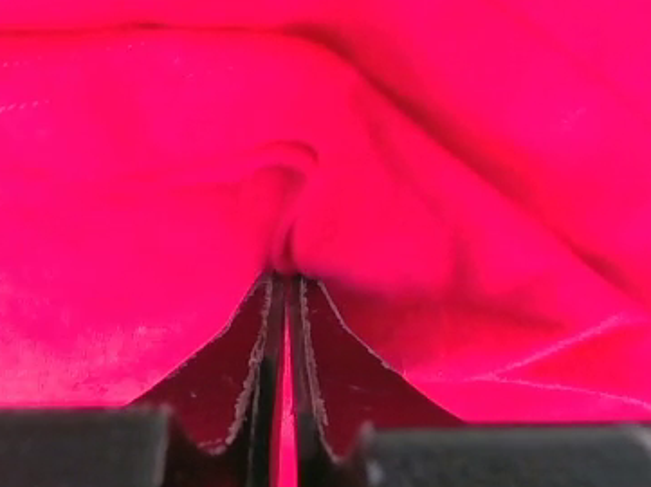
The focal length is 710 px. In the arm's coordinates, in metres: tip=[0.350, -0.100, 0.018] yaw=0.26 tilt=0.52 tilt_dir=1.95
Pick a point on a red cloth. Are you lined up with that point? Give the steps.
Red cloth: pixel (482, 47)
Where the gripper would land: (286, 277)
Error right in the image ≈ 0.037 m
Error up in the image ≈ 0.049 m
Image right, in the arm's axes = (cos(yaw), sin(yaw)) = (cos(0.26), sin(0.26)) = (0.966, 0.257)
Image up, in the arm's axes = (-sin(yaw), cos(yaw)) = (-0.257, 0.966)
Move = error right × image right + error up × image up = 0.037 × (0.966, 0.257) + 0.049 × (-0.257, 0.966) = (0.023, 0.057) m
Target = tip + move = (0.350, -0.100) + (0.023, 0.057) = (0.373, -0.043) m
Length of the move = √(0.023² + 0.057²) = 0.061 m
Lined up (within 0.02 m)? 0.061 ≥ 0.02, so no
